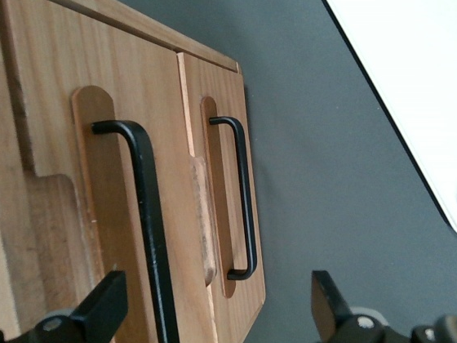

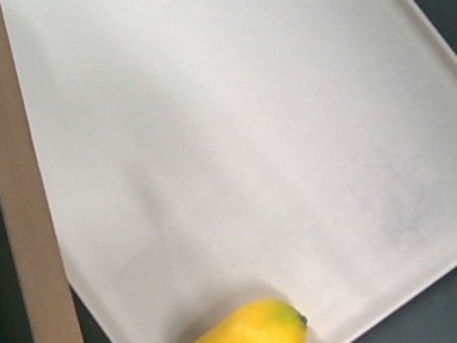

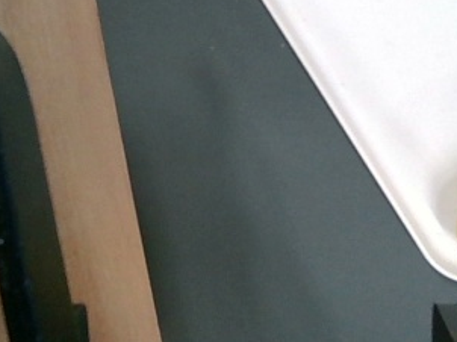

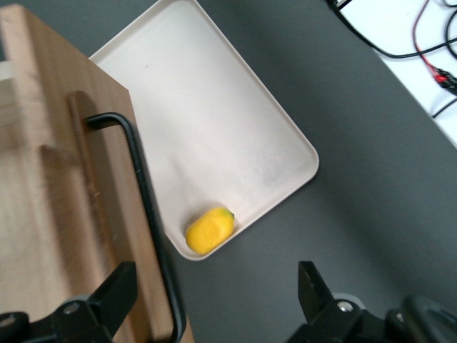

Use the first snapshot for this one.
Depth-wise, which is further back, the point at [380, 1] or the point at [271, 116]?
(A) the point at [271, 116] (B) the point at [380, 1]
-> A
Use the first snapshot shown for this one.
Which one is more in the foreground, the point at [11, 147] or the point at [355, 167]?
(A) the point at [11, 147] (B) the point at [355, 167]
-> A
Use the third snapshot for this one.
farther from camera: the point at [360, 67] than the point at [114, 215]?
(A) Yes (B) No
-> A
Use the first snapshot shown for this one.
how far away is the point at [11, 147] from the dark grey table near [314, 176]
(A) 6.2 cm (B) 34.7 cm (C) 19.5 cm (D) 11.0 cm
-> B
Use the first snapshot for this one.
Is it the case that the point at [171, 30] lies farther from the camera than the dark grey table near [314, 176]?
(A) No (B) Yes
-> A
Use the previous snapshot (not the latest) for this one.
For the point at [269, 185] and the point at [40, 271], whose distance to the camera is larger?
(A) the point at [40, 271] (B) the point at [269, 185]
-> B
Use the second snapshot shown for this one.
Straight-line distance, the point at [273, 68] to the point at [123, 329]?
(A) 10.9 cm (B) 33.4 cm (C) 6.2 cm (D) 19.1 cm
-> D
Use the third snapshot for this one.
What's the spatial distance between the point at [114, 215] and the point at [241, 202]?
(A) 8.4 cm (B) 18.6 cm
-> B
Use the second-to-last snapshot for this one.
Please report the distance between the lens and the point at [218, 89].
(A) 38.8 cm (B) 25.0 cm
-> A
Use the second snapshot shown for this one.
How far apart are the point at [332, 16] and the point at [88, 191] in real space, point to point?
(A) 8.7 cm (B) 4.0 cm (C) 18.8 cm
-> C
